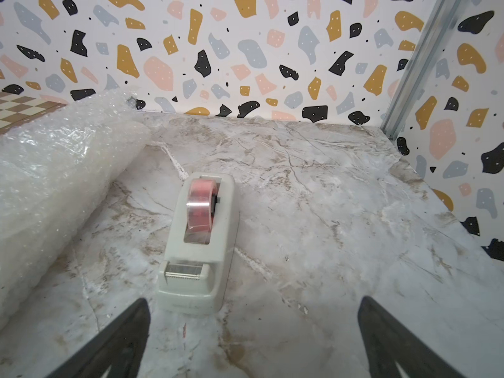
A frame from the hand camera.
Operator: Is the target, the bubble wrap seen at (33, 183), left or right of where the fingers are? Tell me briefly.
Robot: To center on the bubble wrap seen at (33, 183), the arm must translate left.
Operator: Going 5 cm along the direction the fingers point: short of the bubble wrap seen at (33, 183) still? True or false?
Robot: true
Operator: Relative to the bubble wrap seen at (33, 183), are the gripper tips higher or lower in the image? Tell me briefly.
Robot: The gripper tips are lower in the image.
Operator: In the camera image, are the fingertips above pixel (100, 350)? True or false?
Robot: True.
